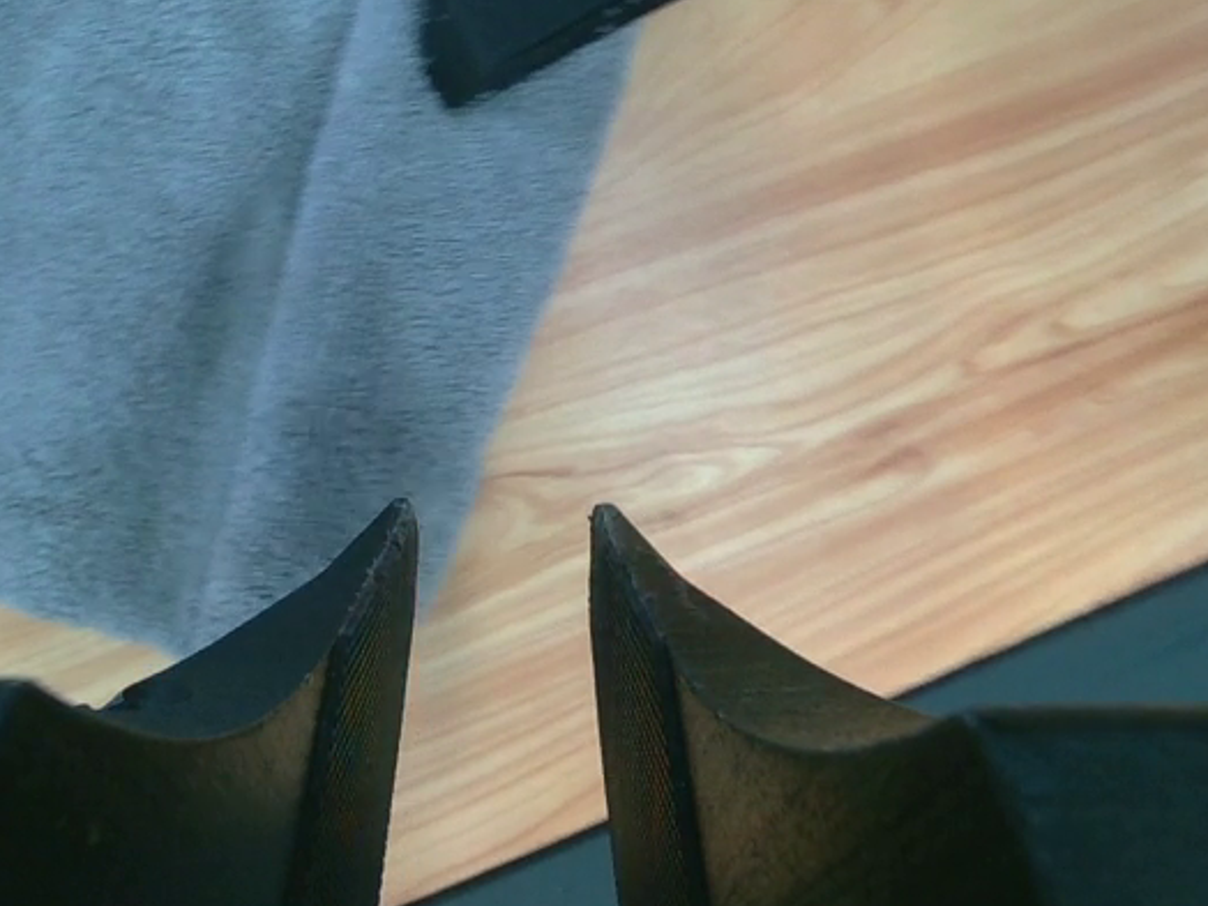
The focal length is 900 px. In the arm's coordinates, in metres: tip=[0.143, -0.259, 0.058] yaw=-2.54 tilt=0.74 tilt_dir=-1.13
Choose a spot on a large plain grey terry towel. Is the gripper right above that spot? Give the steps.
Large plain grey terry towel: at (148, 280)
Where the gripper would land: (473, 477)
Gap right in the image: about -0.062 m
Gap up in the image: about 0.042 m
Image right, in the arm's axes = (cos(yaw), sin(yaw)) = (cos(-2.54), sin(-2.54)) = (-0.824, -0.566)
Image up, in the arm's axes = (-sin(yaw), cos(yaw)) = (0.566, -0.824)
Move = gap right * image right + gap up * image up = -0.062 * (-0.824, -0.566) + 0.042 * (0.566, -0.824) = (0.075, 0.000) m
Goal = tip + move = (0.143, -0.259) + (0.075, 0.000) = (0.218, -0.259) m
Length of the move = sqrt(0.075^2 + 0.000^2) = 0.075 m
Lined up (within 0.02 m)? 0.075 >= 0.02, so no
